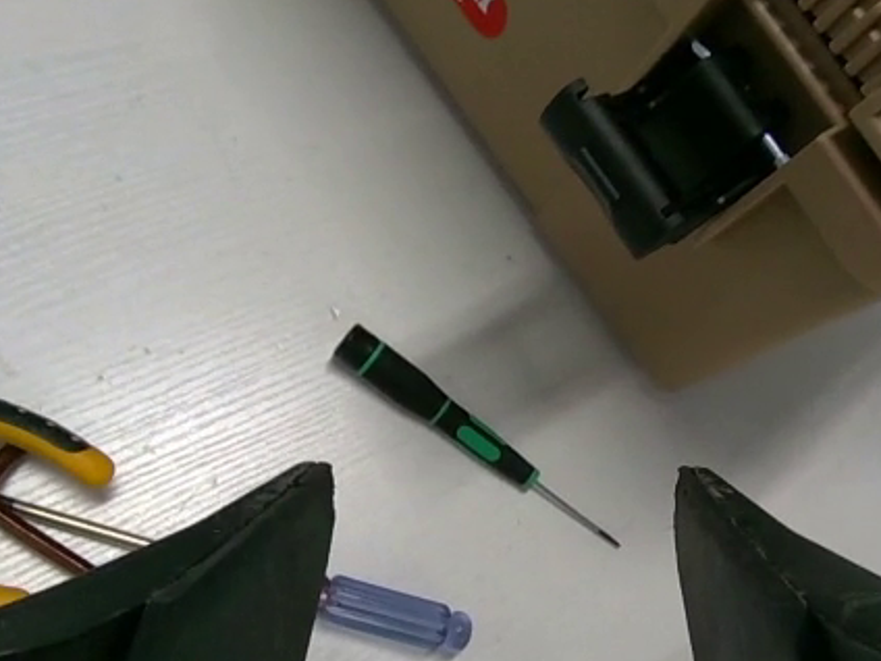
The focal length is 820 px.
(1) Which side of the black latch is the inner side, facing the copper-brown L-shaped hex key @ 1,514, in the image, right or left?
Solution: left
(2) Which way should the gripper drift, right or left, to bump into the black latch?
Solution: right
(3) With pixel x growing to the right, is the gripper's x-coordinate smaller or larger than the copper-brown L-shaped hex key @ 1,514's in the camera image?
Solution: larger
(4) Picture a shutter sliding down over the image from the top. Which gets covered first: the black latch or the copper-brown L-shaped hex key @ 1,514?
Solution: the black latch
